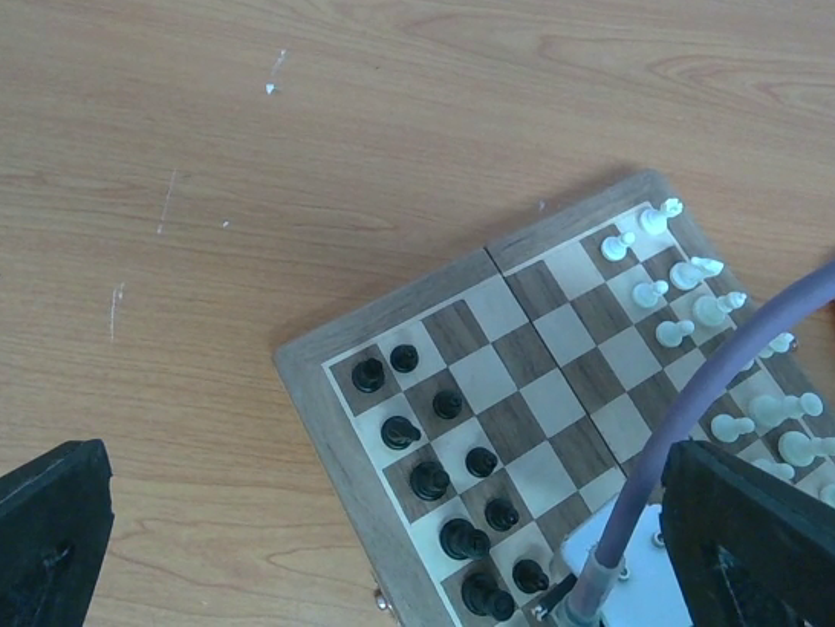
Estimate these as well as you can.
shift to point the jaws at the black pawn near <461, 542> (m) = right: 0.037; down: 0.173
the board near <529, 328> sideways correction (m) = right: 0.084
remaining TCP advance to the black pawn near <461, 542> (m) = 0.134
fingers to the board near <529, 328> forward along the gripper's axis (m) = 0.232
